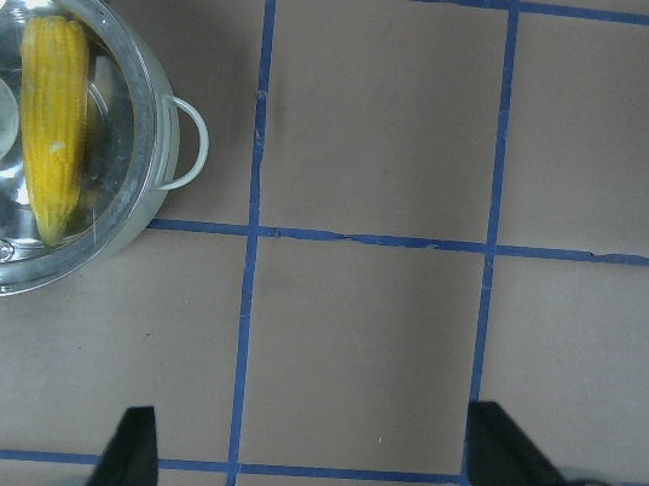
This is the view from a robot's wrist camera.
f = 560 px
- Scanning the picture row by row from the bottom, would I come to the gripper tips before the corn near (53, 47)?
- Yes.
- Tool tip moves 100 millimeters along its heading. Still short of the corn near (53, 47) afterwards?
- Yes.
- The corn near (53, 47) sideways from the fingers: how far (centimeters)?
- Left: 17.9 centimeters.
